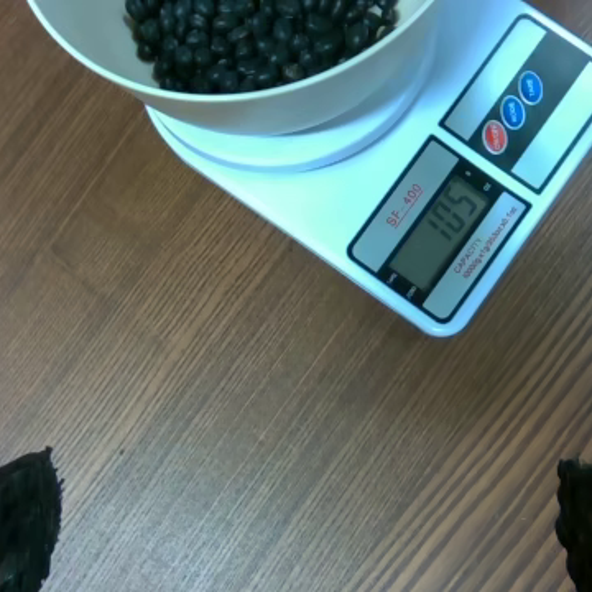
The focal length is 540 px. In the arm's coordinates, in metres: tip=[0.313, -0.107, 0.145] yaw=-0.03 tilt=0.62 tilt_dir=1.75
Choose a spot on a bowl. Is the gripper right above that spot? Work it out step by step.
Bowl: pixel (283, 109)
Spot straight below the gripper: (367, 420)
Gap right in the image ≈ -0.023 m
Gap up in the image ≈ 0.108 m
Image right, in the arm's axes = (cos(yaw), sin(yaw)) = (cos(-0.03), sin(-0.03)) = (1.000, -0.030)
Image up, in the arm's axes = (-sin(yaw), cos(yaw)) = (0.030, 1.000)
Move = gap right × image right + gap up × image up = -0.023 × (1.000, -0.030) + 0.108 × (0.030, 1.000) = (-0.020, 0.109) m
Target = tip + move = (0.313, -0.107) + (-0.020, 0.109) = (0.293, 0.002) m
Distance to move = √((-0.020)² + 0.109²) = 0.111 m
Lined up (within 0.02 m)? 0.111 ≥ 0.02, so no
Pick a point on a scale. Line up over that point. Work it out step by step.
Scale: pixel (411, 188)
Spot straight below the gripper: (367, 420)
Gap right in the image ≈ 0.021 m
Gap up in the image ≈ 0.105 m
Image right, in the arm's axes = (cos(yaw), sin(yaw)) = (cos(-0.03), sin(-0.03)) = (1.000, -0.030)
Image up, in the arm's axes = (-sin(yaw), cos(yaw)) = (0.030, 1.000)
Move = gap right × image right + gap up × image up = 0.021 × (1.000, -0.030) + 0.105 × (0.030, 1.000) = (0.024, 0.104) m
Target = tip + move = (0.313, -0.107) + (0.024, 0.104) = (0.337, -0.003) m
Distance to move = √(0.024² + 0.104²) = 0.107 m
Lined up before the move (within 0.02 m)? 0.107 ≥ 0.02, so no
